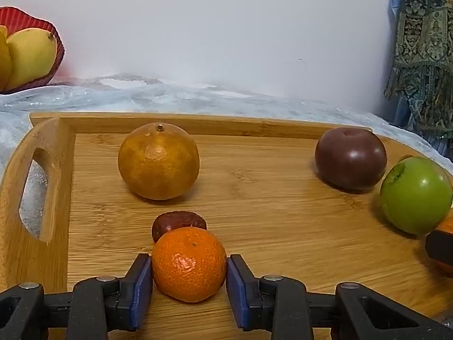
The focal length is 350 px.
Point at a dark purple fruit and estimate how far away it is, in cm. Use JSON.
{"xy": [350, 159], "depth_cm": 26.6}
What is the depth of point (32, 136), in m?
0.22
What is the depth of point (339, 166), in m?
0.27
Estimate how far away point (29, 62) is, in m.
0.40
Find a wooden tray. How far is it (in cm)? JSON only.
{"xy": [29, 211], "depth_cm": 20.4}
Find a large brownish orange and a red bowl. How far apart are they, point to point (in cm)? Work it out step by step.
Large brownish orange: pixel (158, 161), depth ≈ 21.1 cm
Red bowl: pixel (22, 20), depth ≈ 49.1 cm
Gap across the image ≈ 36.0 cm
Depth gap = 49.1 − 21.1 = 28.0 cm
Distance = √(gap across the image² + depth gap²) = √(36.0² + 28.0²) = 45.6 cm
